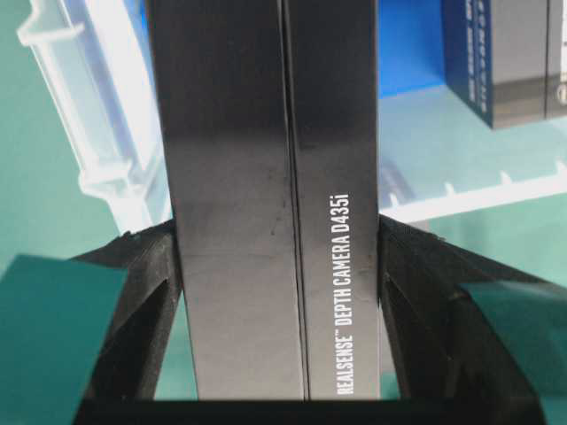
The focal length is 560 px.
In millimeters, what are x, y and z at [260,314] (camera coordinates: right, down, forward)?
(-4, 30, 160)

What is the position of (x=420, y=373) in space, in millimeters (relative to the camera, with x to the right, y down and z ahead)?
(34, 38, 131)

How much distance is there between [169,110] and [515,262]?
0.46 m

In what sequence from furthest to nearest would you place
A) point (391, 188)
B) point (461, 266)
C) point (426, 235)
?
point (391, 188)
point (426, 235)
point (461, 266)

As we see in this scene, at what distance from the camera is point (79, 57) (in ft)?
0.82

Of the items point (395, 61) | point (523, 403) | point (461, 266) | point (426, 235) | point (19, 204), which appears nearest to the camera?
point (523, 403)

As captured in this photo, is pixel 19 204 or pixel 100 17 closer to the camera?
pixel 100 17

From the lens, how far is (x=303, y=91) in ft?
0.46

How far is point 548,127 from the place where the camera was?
33.5 cm

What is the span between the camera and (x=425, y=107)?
387mm

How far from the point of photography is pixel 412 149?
0.35 m

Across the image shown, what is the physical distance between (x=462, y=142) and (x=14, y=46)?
0.31 metres

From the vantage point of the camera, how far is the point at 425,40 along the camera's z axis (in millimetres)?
391

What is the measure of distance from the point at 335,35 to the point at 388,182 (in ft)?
0.63

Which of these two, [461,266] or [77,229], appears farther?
[77,229]

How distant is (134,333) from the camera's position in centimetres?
13.5

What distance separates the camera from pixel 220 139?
0.474 feet

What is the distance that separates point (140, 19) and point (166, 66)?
0.753 feet

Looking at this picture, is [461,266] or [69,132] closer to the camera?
[461,266]

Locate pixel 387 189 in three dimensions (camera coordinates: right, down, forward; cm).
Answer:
(6.3, -1.1, 31.3)

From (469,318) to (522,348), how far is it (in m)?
0.01

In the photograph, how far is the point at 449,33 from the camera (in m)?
0.37

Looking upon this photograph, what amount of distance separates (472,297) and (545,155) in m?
0.25
